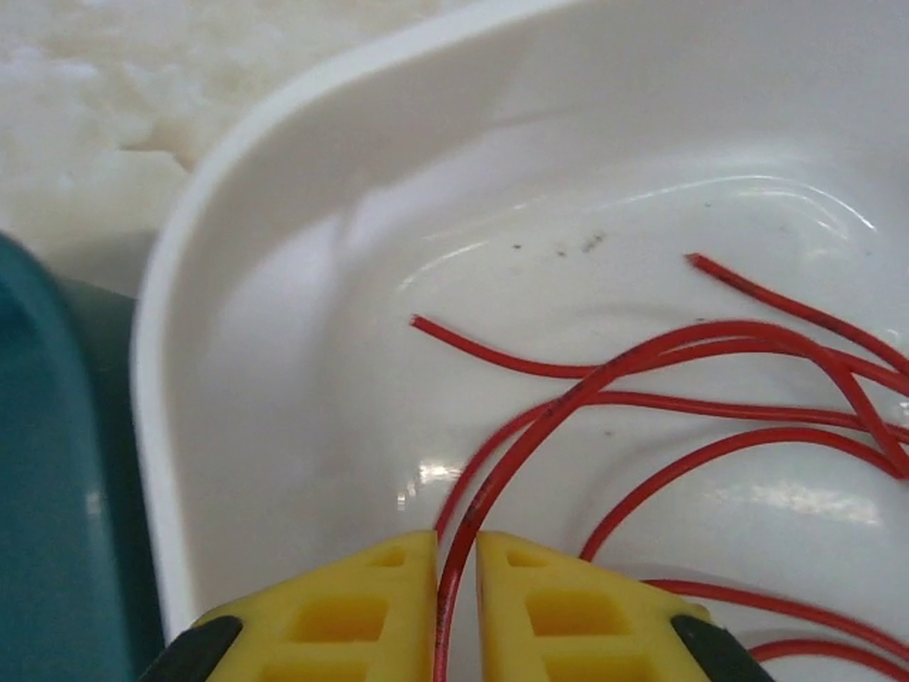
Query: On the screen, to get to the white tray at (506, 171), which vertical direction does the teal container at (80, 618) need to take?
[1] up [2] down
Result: [1]
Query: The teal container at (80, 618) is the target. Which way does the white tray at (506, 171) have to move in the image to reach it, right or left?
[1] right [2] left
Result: [2]
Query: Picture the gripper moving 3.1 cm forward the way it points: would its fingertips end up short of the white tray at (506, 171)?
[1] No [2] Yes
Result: [2]
